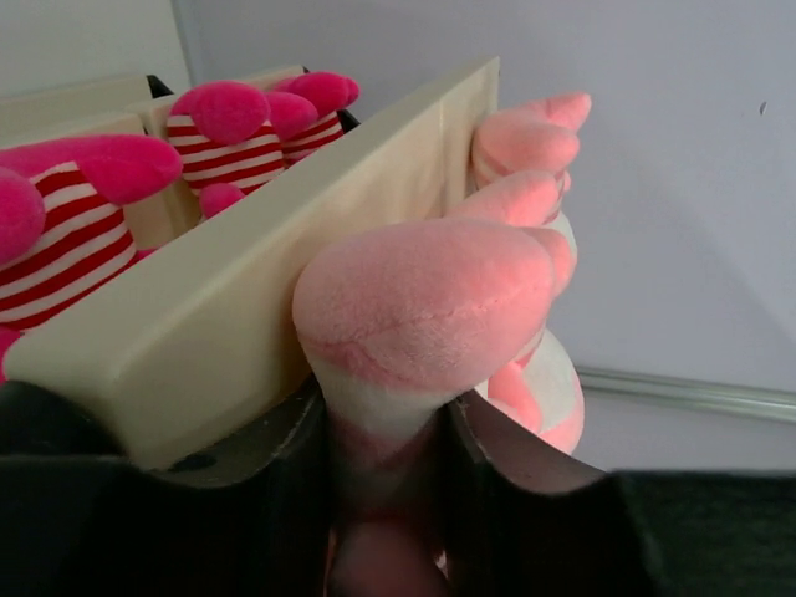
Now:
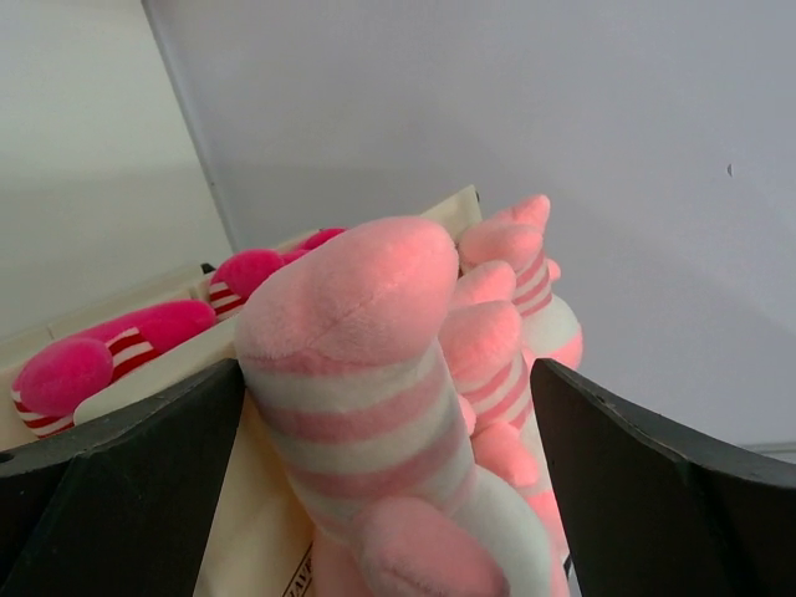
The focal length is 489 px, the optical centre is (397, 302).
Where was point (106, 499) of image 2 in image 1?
on the gripper
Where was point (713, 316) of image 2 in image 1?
[684, 257]
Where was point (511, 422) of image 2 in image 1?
[518, 361]
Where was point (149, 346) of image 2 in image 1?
[93, 190]
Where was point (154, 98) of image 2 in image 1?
out of view
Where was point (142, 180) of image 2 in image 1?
out of view
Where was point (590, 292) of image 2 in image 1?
[575, 206]
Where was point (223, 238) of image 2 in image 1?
[177, 47]
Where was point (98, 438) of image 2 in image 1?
on the gripper
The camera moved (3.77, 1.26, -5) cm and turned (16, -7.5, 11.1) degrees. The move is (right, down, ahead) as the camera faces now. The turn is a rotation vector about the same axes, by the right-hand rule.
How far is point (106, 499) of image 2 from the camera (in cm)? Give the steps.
Match in image 1: it moves with the camera, so can't triangulate
Estimated depth ~ 7.9 cm
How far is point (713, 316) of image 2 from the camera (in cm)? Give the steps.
Match in image 1: (684, 257)
Lens distortion: small
With the camera's turn undone = (684, 257) rotated by (-16, 7.5, -11.1) degrees = (774, 330)
Disparity in x = 774 - 713 = 61 px
Pixels from centre = 774 - 397 = 377 px
Depth = (focal length * move right - pixels from centre * move ahead) / disparity = (489 * 3.77 - 377 * (-5)) / 61 = (1843.53 - (-1885)) / 61 = 3728.53 / 61 = 61.1 cm
